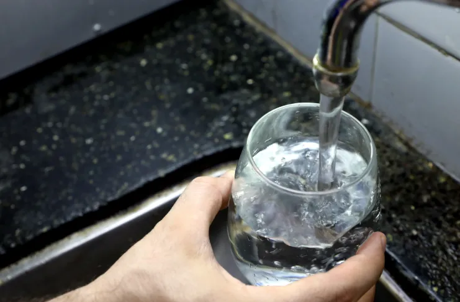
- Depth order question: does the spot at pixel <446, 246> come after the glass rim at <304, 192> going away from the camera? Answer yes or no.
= yes
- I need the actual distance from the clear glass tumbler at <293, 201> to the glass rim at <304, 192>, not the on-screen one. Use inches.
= 0.6
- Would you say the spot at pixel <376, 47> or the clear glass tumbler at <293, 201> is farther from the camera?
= spot at pixel <376, 47>
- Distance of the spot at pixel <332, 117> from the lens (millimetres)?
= 374
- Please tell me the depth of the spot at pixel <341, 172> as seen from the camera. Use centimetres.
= 42.3
